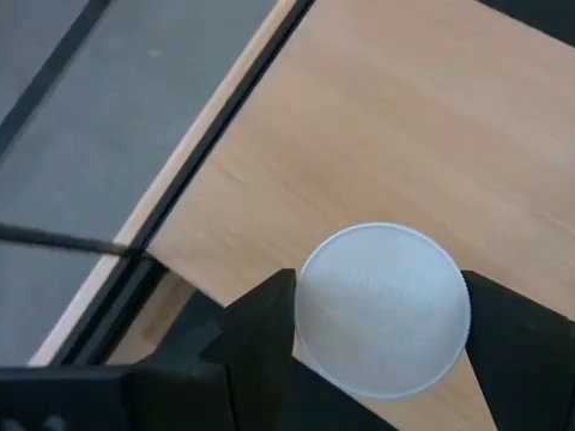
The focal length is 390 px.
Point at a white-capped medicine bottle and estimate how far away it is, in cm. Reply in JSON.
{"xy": [383, 308], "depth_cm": 9.5}
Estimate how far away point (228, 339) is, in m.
0.066
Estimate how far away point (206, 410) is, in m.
0.052
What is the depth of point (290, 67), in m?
0.198
